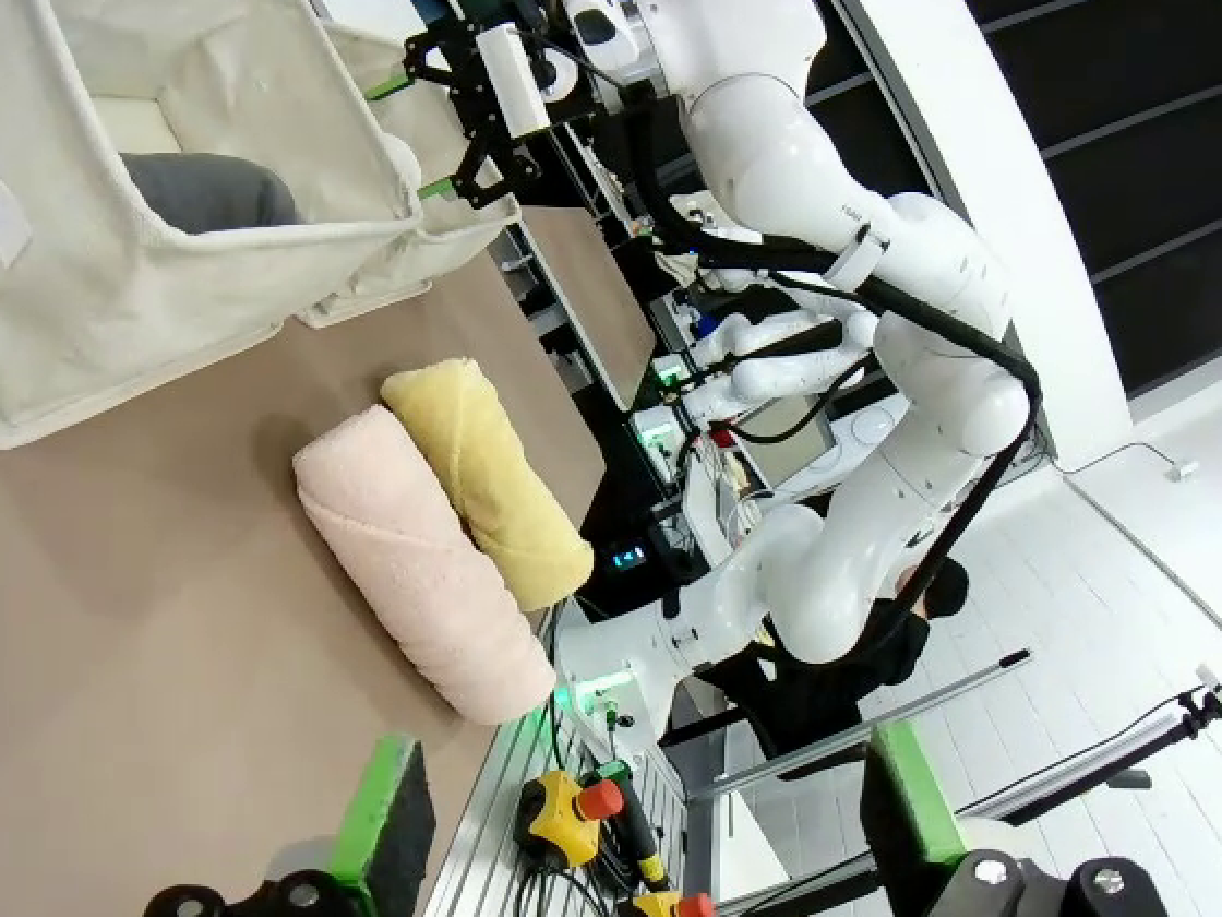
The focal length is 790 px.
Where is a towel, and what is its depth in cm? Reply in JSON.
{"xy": [372, 496], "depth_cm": 43.4}
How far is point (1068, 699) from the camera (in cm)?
297.1
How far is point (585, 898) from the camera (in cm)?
81.7
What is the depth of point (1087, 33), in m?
3.387
